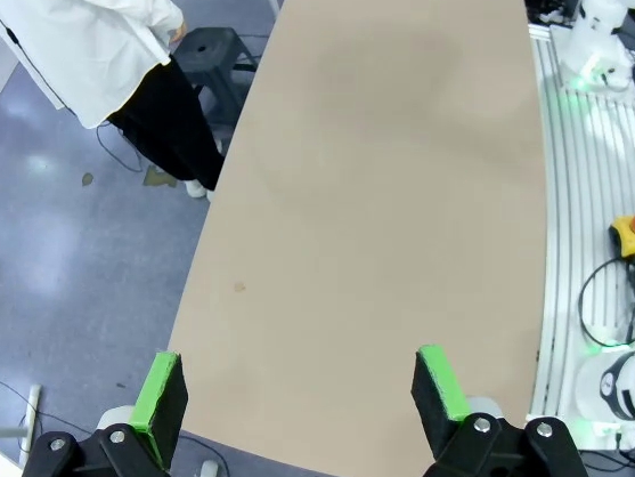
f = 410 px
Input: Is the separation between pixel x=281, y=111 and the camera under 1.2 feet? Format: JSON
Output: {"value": false}
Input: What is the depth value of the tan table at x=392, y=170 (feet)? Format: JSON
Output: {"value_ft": 2.3}
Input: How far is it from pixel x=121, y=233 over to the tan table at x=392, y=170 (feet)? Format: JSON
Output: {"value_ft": 5.1}
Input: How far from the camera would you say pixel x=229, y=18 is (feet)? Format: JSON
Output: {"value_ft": 7.3}
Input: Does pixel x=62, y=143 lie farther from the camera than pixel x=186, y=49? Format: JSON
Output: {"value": true}
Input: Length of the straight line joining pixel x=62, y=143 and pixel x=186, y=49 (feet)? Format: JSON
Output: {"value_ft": 3.7}
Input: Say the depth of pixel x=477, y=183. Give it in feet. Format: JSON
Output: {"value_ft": 2.2}
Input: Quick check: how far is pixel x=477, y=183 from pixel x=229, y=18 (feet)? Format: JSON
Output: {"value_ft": 7.0}
